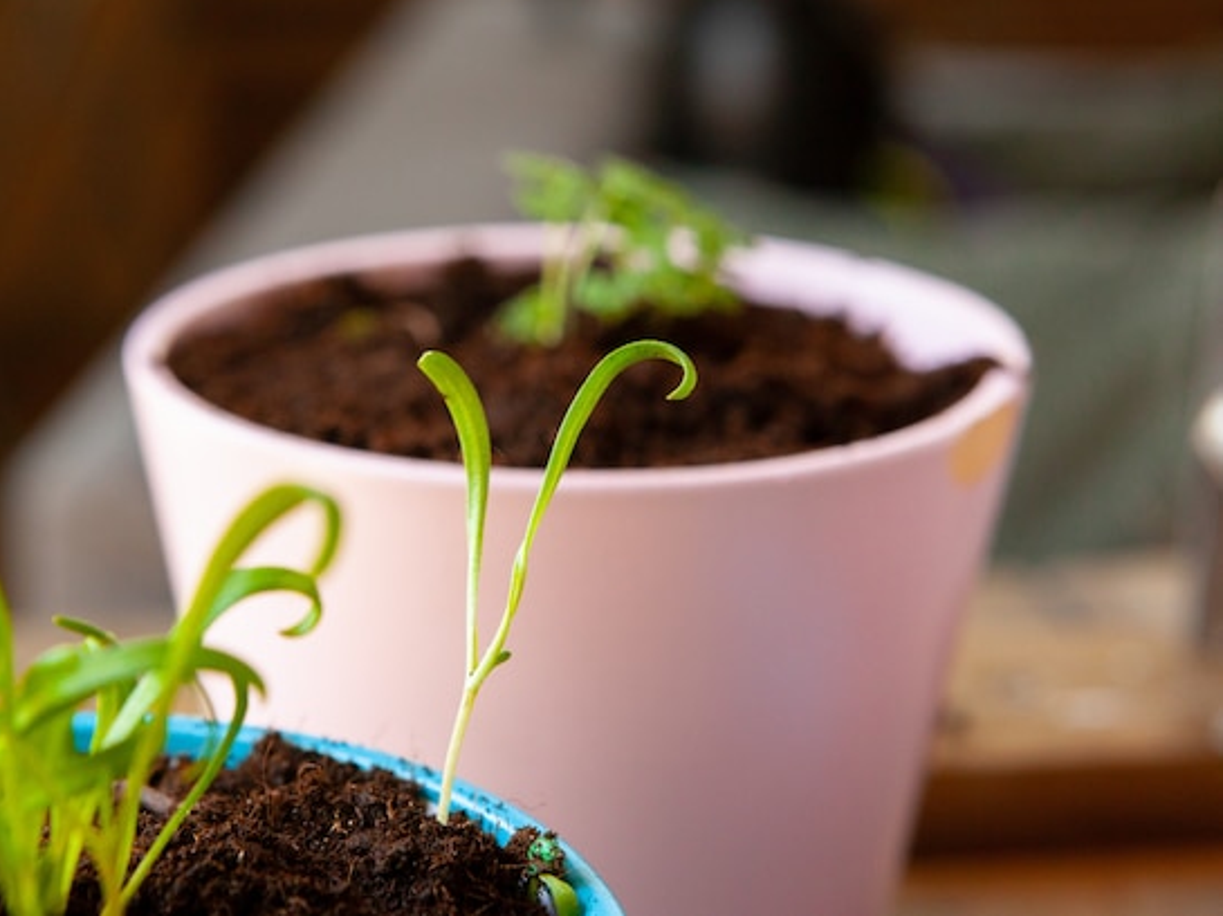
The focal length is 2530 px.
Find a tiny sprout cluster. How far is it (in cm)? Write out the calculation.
Position in the image: (613, 248)
Edges: (517, 207), (725, 252)
Size in pixels = sqrt((725 - 517)^2 + (252 - 207)^2) = 213 px
True size ≈ 3.1 cm
Depth = focal length * true size / size in pixels = 2530 * 3.1 / 213 = 36.8 cm
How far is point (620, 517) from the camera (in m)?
0.290
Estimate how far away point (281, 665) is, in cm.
31.2
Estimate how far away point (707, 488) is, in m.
0.291
